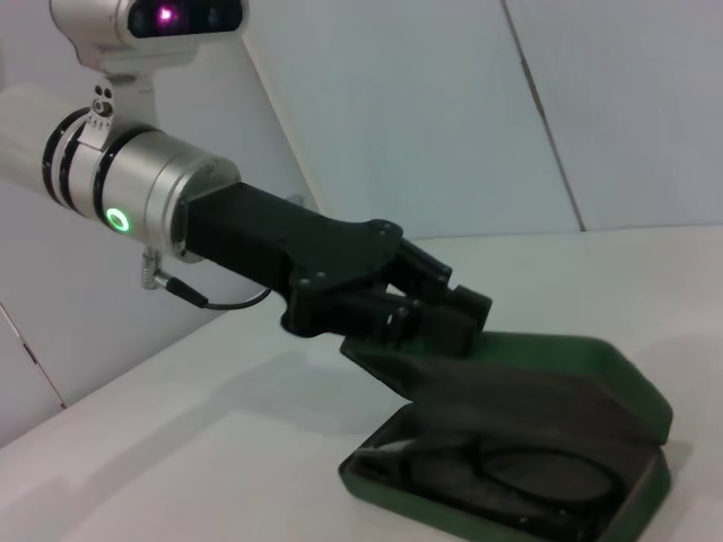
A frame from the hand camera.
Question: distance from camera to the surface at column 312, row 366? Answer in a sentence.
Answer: The surface at column 312, row 366 is at a depth of 55.4 cm.

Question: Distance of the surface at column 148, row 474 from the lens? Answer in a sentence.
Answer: From where the picture was taken, the surface at column 148, row 474 is about 48.8 cm away.

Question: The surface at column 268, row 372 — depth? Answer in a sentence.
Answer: The surface at column 268, row 372 is at a depth of 57.8 cm.

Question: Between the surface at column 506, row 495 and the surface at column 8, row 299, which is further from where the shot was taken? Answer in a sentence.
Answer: As for the surface at column 8, row 299 and the surface at column 506, row 495, the farther away is the surface at column 8, row 299.

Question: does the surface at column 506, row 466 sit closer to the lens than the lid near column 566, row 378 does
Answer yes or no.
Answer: no

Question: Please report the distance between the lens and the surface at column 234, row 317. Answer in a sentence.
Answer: In camera coordinates, the surface at column 234, row 317 has a depth of 76.6 cm.

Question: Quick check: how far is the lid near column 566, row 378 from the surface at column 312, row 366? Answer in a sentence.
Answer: The segment joining the lid near column 566, row 378 and the surface at column 312, row 366 has a length of 30.7 cm.

